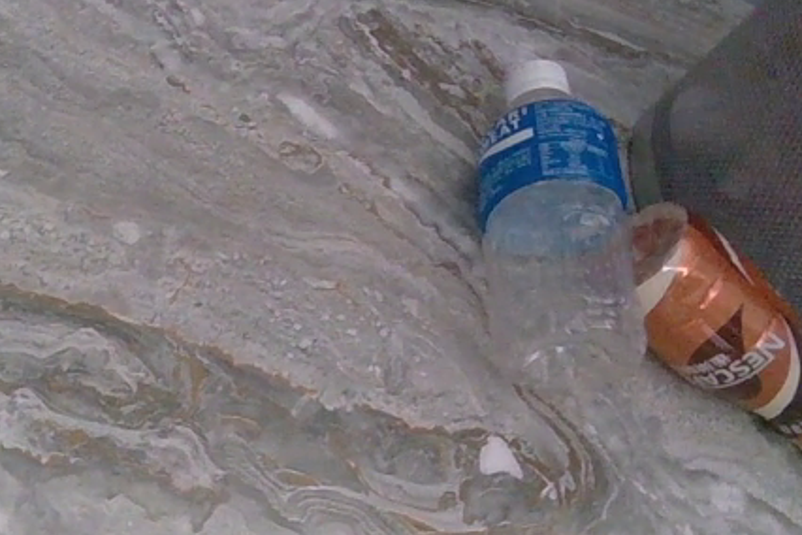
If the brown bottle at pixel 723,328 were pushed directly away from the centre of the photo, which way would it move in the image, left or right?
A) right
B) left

A) right

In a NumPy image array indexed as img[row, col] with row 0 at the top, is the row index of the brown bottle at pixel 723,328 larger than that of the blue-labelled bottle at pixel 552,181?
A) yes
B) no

A) yes

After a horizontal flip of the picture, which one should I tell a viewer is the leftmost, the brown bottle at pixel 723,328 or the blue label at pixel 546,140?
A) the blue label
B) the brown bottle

B) the brown bottle

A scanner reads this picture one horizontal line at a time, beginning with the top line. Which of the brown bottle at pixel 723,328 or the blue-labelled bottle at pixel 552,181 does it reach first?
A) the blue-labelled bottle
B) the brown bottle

A) the blue-labelled bottle

